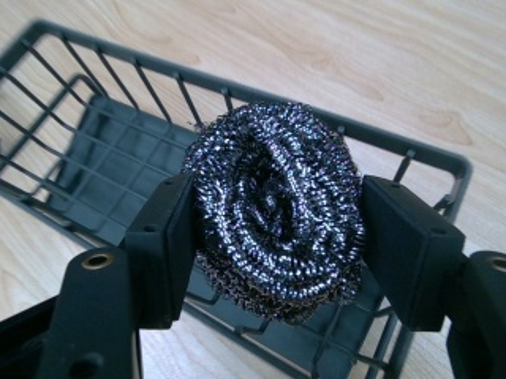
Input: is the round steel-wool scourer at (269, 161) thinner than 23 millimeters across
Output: Nope
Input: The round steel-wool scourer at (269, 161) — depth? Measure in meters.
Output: Roughly 0.099 meters
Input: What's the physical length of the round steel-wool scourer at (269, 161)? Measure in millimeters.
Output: Roughly 65 millimeters
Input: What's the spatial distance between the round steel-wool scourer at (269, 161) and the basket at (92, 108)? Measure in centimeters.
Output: Roughly 18.6 centimeters
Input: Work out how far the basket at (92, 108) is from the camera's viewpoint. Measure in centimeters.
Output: Roughly 23.7 centimeters
